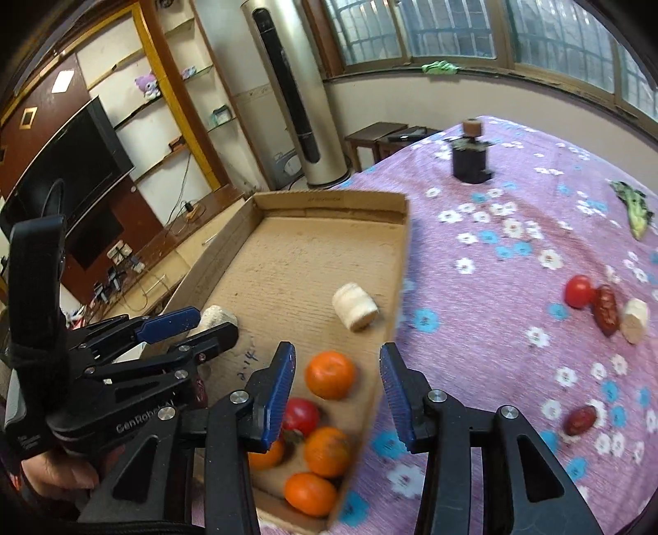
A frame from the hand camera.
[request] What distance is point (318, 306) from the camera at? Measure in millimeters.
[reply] ~227 mm.
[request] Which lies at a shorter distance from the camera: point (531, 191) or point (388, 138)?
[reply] Point (531, 191).
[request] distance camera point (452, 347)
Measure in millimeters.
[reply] ~177 mm.
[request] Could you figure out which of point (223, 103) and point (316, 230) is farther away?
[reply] Point (223, 103).
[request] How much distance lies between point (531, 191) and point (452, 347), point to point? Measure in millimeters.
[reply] ~279 mm.
